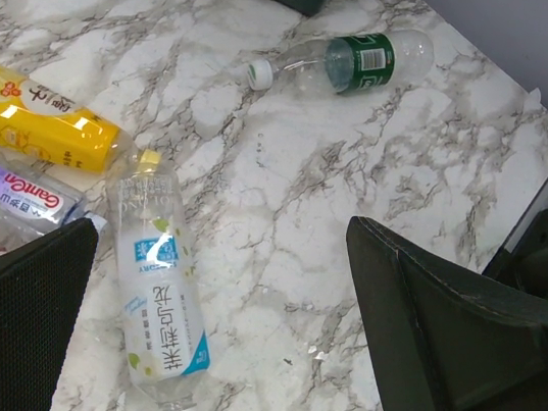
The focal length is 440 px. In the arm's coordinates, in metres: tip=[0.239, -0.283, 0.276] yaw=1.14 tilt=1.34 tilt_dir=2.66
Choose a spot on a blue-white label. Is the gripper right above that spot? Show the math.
Blue-white label: pixel (156, 290)
Going straight down, the gripper lands at: (170, 317)
Gap right in the image ≈ -0.011 m
Gap up in the image ≈ 0.020 m
Image right, in the arm's axes = (cos(yaw), sin(yaw)) = (cos(1.14), sin(1.14)) = (0.418, 0.909)
Image up, in the arm's axes = (-sin(yaw), cos(yaw)) = (-0.909, 0.418)
Move = gap right * image right + gap up * image up = -0.011 * (0.418, 0.909) + 0.020 * (-0.909, 0.418) = (-0.023, -0.002) m
New position = tip + move = (0.239, -0.283) + (-0.023, -0.002) = (0.216, -0.285) m
Length of the move = sqrt((-0.023)^2 + (-0.002)^2) = 0.023 m
Lined up (within 0.02 m)? 0.023 >= 0.02, so no
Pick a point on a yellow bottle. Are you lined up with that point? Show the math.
Yellow bottle: pixel (9, 109)
Going straight down, the gripper lands at: (170, 317)
Gap right in the image ≈ -0.145 m
Gap up in the image ≈ 0.164 m
Image right, in the arm's axes = (cos(yaw), sin(yaw)) = (cos(1.14), sin(1.14)) = (0.418, 0.909)
Image up, in the arm's axes = (-sin(yaw), cos(yaw)) = (-0.909, 0.418)
Move = gap right * image right + gap up * image up = -0.145 * (0.418, 0.909) + 0.164 * (-0.909, 0.418) = (-0.210, -0.063) m
New position = tip + move = (0.239, -0.283) + (-0.210, -0.063) = (0.029, -0.346) m
Length of the move = sqrt((-0.210)^2 + (-0.063)^2) = 0.219 m
Lined up (within 0.02 m)? 0.219 >= 0.02, so no
